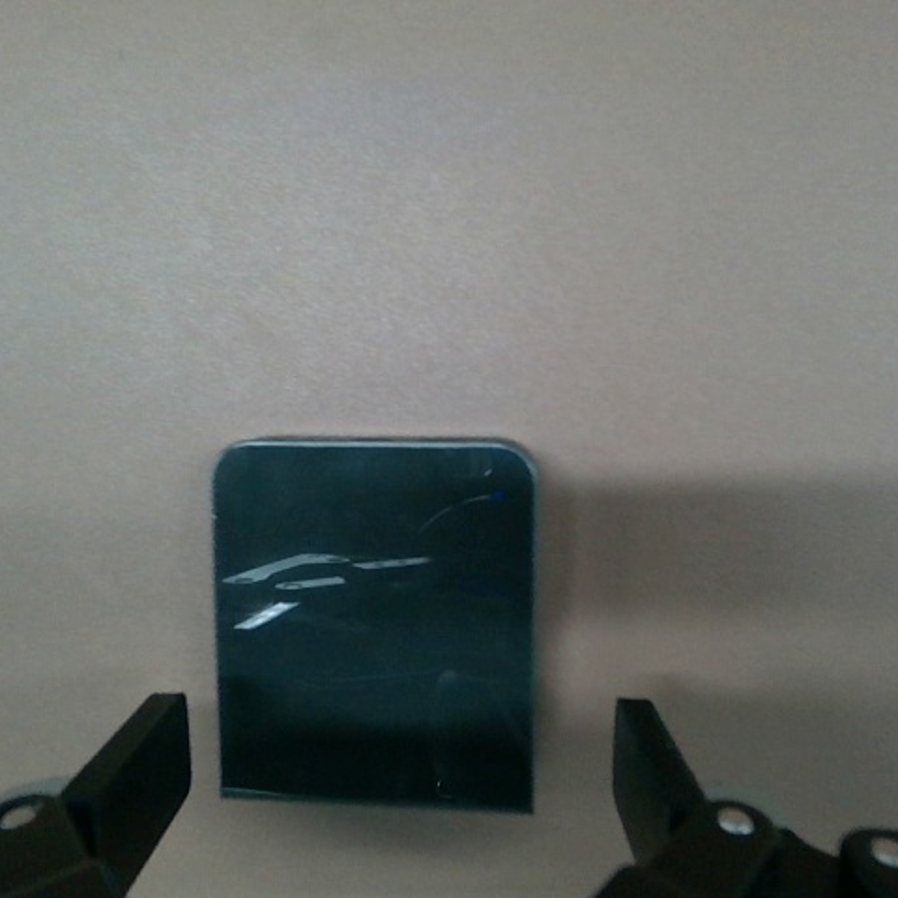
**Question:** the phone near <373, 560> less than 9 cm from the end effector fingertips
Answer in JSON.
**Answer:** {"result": true}

